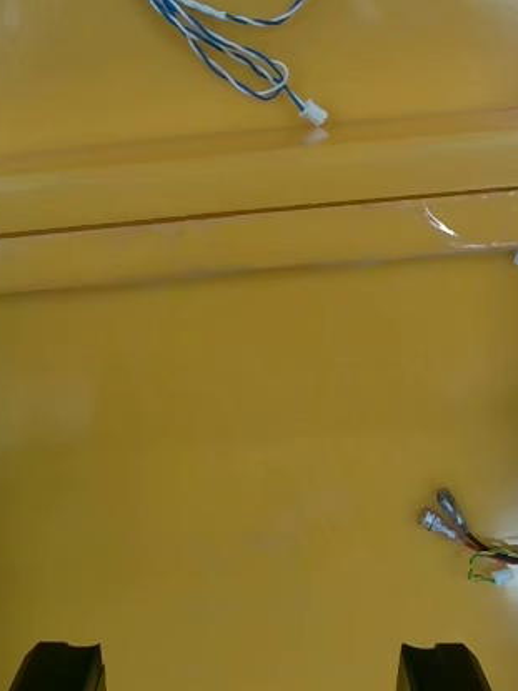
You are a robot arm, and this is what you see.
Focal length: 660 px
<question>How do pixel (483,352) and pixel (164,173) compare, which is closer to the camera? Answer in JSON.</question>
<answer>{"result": "pixel (164,173)"}</answer>
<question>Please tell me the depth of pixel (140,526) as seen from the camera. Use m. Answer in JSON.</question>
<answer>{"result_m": 0.280}</answer>
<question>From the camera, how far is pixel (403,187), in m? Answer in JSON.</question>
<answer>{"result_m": 0.174}</answer>
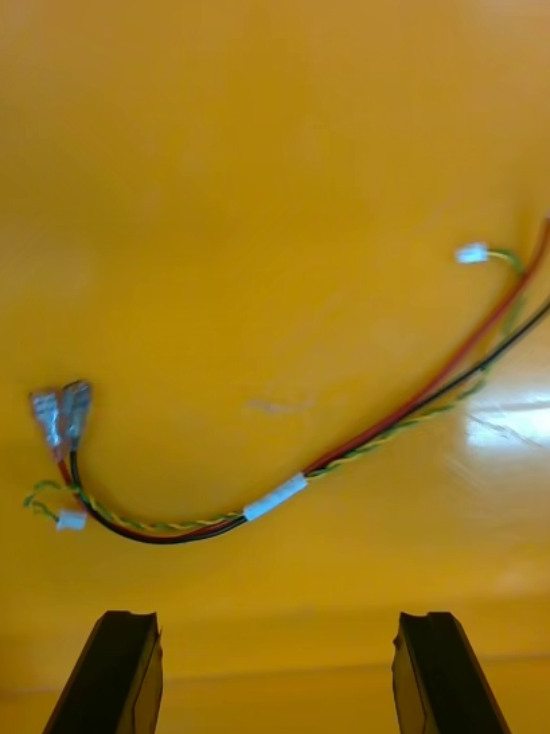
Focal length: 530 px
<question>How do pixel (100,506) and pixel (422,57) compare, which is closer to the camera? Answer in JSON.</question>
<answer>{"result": "pixel (422,57)"}</answer>
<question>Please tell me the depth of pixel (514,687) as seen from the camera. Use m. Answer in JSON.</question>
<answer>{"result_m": 0.210}</answer>
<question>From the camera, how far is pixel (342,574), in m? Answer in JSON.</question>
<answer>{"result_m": 0.191}</answer>
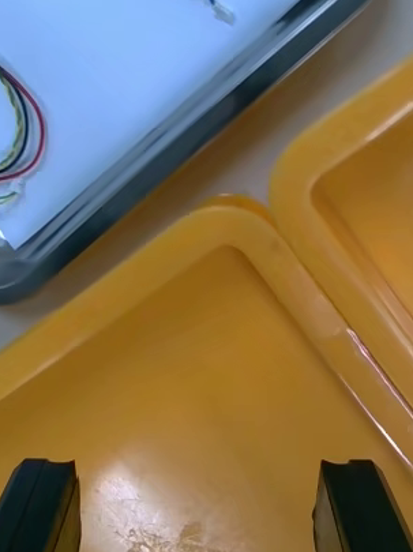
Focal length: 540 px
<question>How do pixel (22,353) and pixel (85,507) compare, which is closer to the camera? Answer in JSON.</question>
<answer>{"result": "pixel (22,353)"}</answer>
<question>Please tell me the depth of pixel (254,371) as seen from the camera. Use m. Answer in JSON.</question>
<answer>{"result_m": 0.286}</answer>
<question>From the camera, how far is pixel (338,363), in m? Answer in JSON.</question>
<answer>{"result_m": 0.207}</answer>
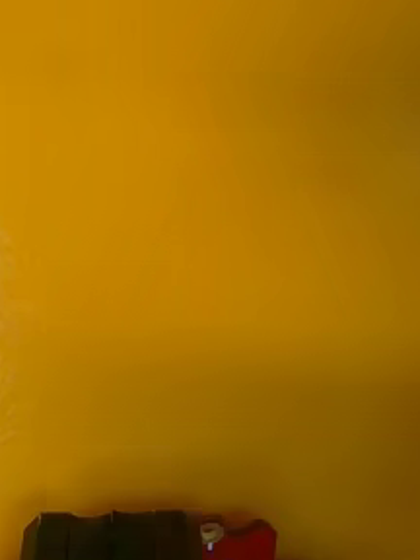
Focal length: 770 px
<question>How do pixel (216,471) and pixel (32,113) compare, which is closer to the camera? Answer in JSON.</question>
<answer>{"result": "pixel (32,113)"}</answer>
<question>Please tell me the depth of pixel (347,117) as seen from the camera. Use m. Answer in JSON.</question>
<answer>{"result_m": 0.130}</answer>
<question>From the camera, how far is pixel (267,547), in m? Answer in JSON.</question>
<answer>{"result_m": 0.178}</answer>
